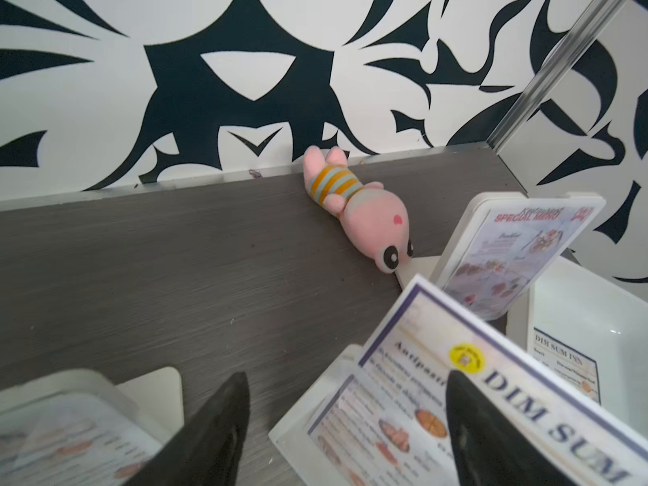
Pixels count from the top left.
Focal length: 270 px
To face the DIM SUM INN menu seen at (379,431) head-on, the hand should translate 2 centimetres right and 8 centimetres down.
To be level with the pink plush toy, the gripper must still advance 28 centimetres.
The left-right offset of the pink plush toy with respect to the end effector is 4 centimetres right.
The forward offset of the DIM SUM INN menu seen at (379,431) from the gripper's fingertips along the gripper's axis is 3 centimetres.
